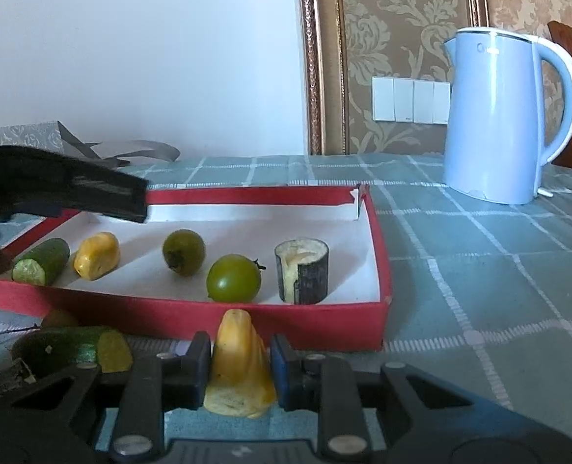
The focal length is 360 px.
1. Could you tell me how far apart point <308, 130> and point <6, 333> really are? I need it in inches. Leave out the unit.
24.8
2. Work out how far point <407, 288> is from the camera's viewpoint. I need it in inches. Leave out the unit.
10.4
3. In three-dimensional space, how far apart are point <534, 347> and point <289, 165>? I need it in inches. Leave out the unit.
18.7
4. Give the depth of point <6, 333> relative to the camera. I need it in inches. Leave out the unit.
8.1
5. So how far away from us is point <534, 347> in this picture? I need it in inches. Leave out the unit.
7.5
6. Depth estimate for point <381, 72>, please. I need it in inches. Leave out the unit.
26.3
